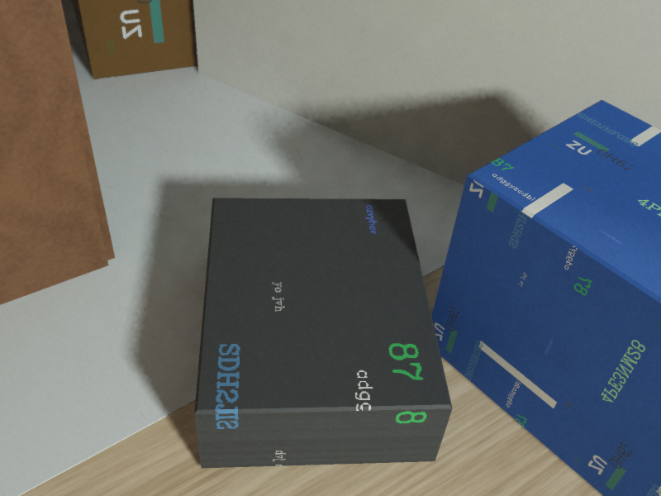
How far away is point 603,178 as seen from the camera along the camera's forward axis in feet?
0.638

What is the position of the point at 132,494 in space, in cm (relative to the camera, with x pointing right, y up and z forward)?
(-5.6, -7.0, 19.8)

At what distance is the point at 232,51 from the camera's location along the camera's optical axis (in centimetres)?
34.2

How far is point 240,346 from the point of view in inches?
7.88

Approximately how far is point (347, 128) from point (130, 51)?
11.8 cm

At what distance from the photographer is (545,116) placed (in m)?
0.270

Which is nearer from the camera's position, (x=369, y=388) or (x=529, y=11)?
(x=369, y=388)

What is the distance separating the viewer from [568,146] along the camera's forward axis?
0.672 ft

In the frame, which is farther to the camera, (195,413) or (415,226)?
(415,226)

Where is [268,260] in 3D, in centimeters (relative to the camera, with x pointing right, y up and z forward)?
(-2.0, -0.4, 22.6)

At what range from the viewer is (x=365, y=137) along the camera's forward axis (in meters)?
0.327

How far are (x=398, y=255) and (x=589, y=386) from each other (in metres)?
0.073

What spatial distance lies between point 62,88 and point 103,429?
10.4cm

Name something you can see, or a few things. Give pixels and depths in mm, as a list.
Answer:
- box (316, 337): 204 mm

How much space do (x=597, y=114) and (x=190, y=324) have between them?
15.2 centimetres

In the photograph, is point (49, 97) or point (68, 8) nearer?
point (49, 97)

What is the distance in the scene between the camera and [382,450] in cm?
20.4

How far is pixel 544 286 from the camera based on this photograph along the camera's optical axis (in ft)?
0.618
